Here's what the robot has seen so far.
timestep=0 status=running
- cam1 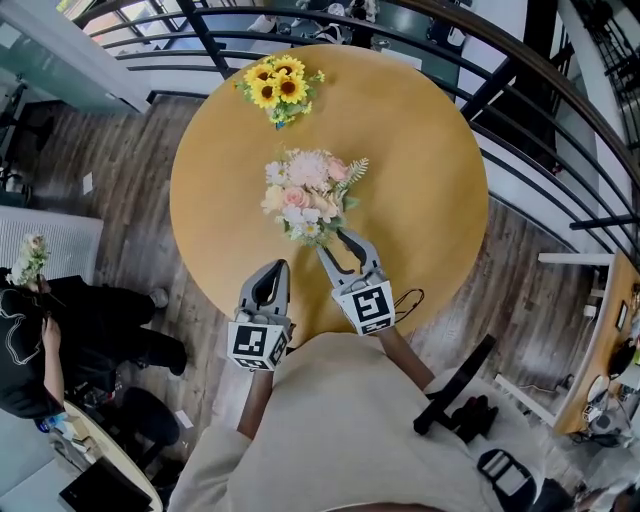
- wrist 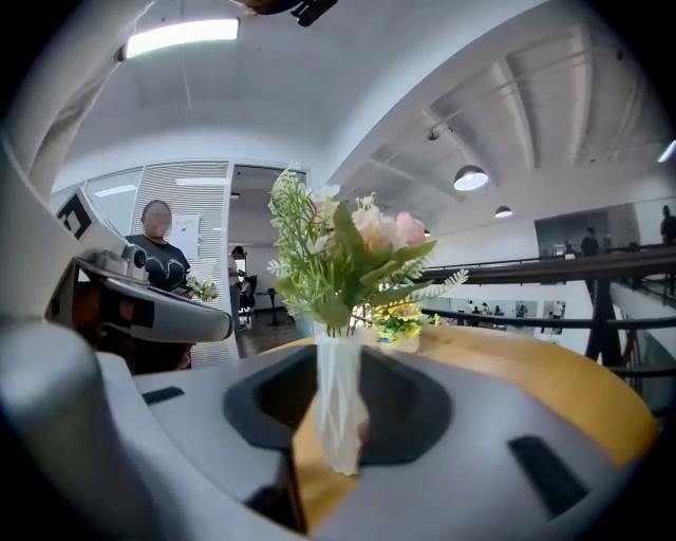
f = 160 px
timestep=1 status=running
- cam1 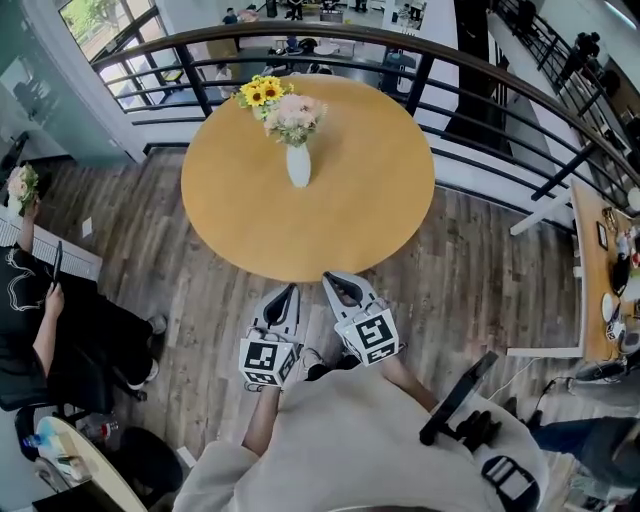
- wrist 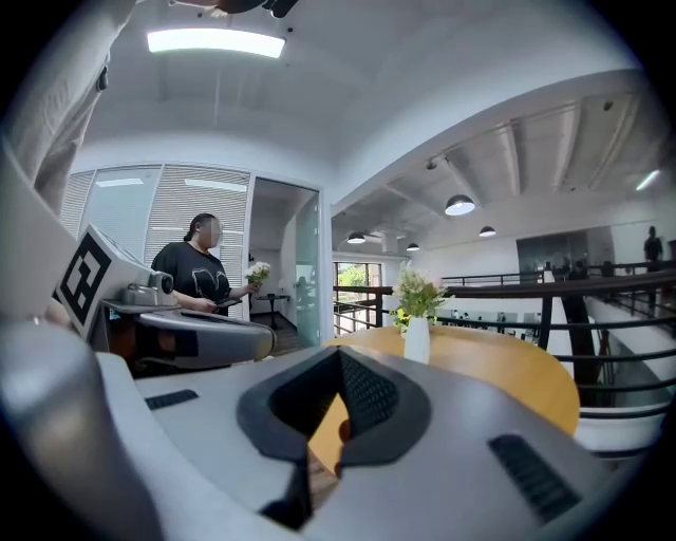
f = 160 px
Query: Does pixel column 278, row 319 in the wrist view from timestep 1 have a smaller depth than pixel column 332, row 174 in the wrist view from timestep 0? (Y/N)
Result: N.
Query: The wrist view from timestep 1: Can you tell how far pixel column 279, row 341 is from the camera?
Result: Approximately 2.59 metres.
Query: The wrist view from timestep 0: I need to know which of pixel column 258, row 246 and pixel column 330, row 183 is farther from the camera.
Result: Pixel column 258, row 246.
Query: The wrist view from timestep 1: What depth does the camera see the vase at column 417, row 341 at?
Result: Approximately 0.38 metres.
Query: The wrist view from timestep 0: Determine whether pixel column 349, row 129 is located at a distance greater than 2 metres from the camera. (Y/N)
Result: N.
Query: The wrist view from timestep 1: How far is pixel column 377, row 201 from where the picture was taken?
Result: Approximately 4.62 metres.
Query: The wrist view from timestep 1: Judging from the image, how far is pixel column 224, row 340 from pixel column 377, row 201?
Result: Approximately 5.18 metres.
